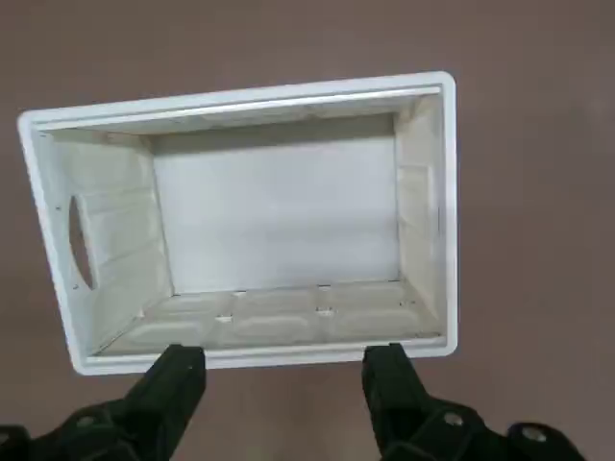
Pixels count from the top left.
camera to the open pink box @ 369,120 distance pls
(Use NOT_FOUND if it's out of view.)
NOT_FOUND
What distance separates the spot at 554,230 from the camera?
~57.5 cm
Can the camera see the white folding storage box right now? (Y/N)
Y
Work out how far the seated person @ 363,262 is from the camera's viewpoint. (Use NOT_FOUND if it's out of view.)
NOT_FOUND
